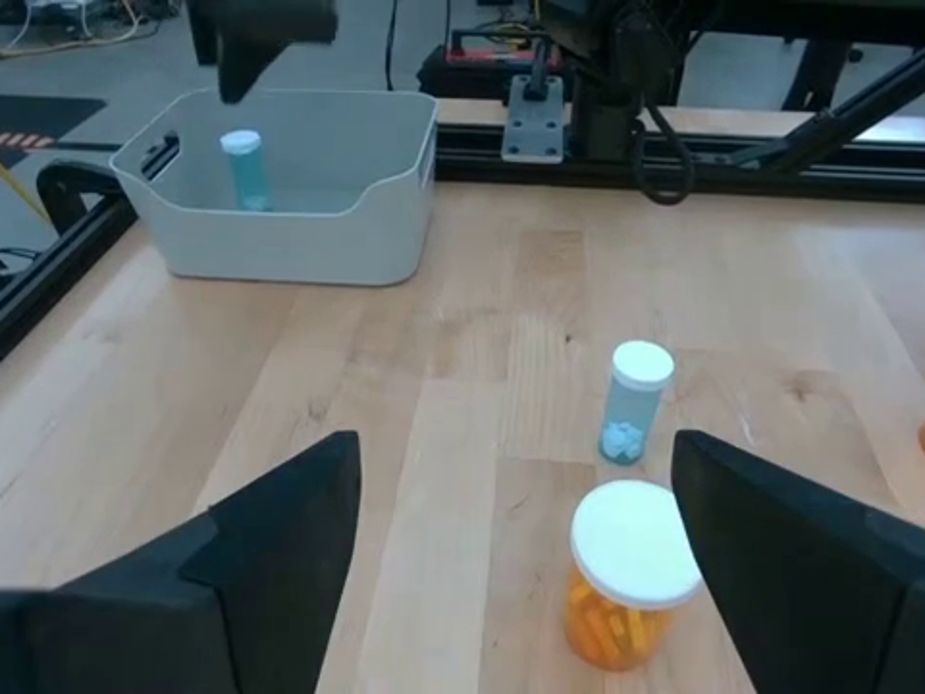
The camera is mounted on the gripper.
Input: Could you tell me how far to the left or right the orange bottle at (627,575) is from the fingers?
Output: 4.1 cm right.
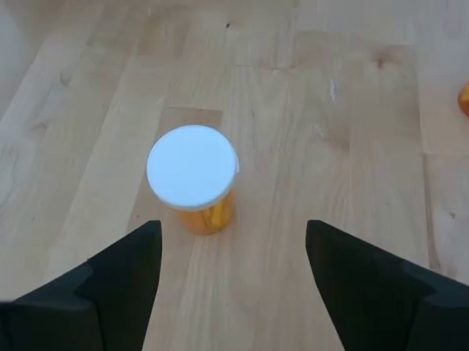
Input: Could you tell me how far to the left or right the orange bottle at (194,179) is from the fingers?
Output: 1.7 cm left.
